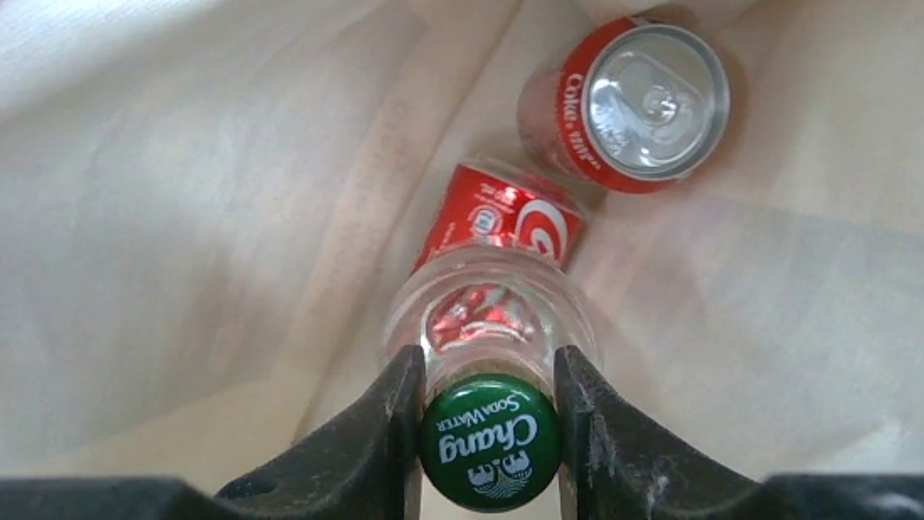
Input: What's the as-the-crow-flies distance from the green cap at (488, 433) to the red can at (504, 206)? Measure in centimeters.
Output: That's roughly 19.4 cm.
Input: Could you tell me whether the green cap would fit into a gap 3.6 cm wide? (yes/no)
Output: yes
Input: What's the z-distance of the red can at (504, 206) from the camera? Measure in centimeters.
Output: 28.5 cm, roughly.
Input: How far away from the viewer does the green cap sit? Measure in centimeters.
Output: That's 10.0 cm.
